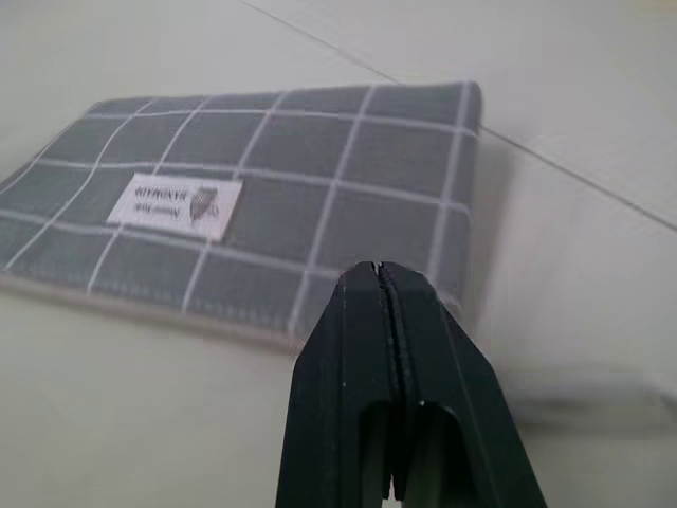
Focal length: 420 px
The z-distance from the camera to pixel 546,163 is 17.8 cm.
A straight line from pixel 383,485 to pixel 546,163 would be 16.0 cm long.
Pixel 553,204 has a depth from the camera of 16.6 cm.
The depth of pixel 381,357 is 6.3 cm.
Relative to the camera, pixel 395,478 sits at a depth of 6.5 cm.
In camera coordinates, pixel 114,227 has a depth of 16.6 cm.
